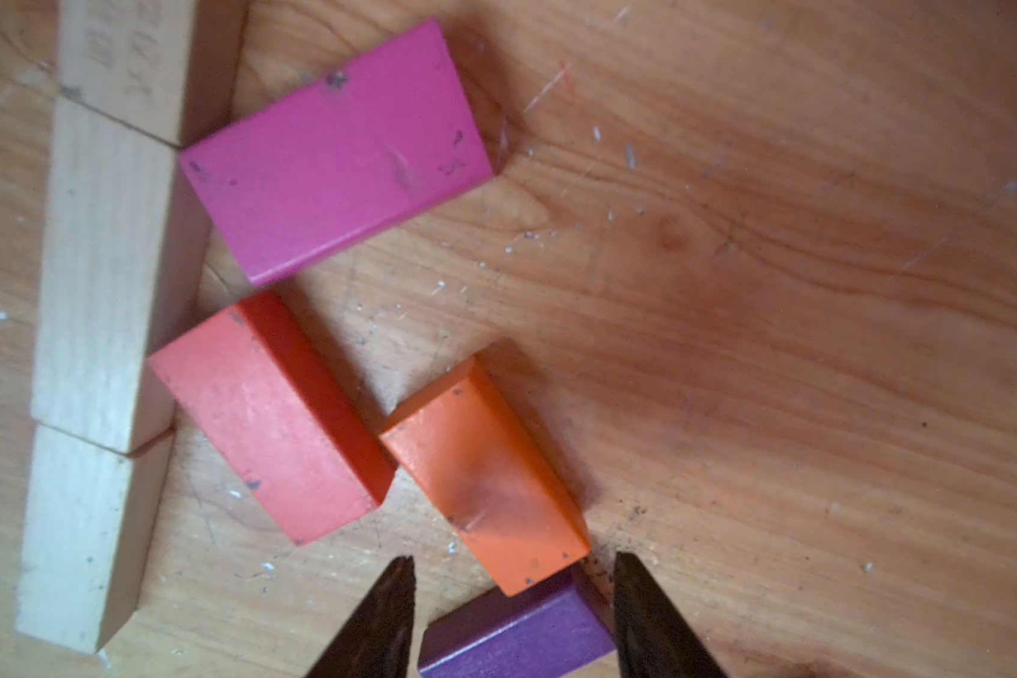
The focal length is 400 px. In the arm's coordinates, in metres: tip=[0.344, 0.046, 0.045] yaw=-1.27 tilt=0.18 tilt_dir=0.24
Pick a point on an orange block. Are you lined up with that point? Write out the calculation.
Orange block: pixel (482, 472)
Going straight down, the gripper lands at: (518, 524)
Error right in the picture ≈ -0.010 m
Error up in the picture ≈ 0.016 m
Picture right, in the arm's axes = (cos(yaw), sin(yaw)) = (cos(-1.27), sin(-1.27)) = (0.296, -0.955)
Picture up, in the arm's axes = (-sin(yaw), cos(yaw)) = (0.955, 0.296)
Move = error right · picture right + error up · picture up = -0.010 · (0.296, -0.955) + 0.016 · (0.955, 0.296) = (0.012, 0.014) m
Target = tip + move = (0.344, 0.046) + (0.012, 0.014) = (0.356, 0.060) m
Length of the move = √(0.012² + 0.014²) = 0.018 m
Lined up (within 0.02 m)? 0.018 < 0.02, so yes
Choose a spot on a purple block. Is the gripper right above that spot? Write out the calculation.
Purple block: pixel (513, 644)
Going straight down, the gripper lands at: (518, 524)
Error right in the picture ≈ -0.001 m
Error up in the picture ≈ -0.044 m
Picture right, in the arm's axes = (cos(yaw), sin(yaw)) = (cos(-1.27), sin(-1.27)) = (0.296, -0.955)
Picture up, in the arm's axes = (-sin(yaw), cos(yaw)) = (0.955, 0.296)
Move = error right · picture right + error up · picture up = -0.001 · (0.296, -0.955) + (-0.044) · (0.955, 0.296) = (-0.042, -0.012) m
Target = tip + move = (0.344, 0.046) + (-0.042, -0.012) = (0.302, 0.034) m
Length of the move = √((-0.042)² + (-0.012)²) = 0.044 m
Lined up (within 0.02 m)? 0.044 ≥ 0.02, so no
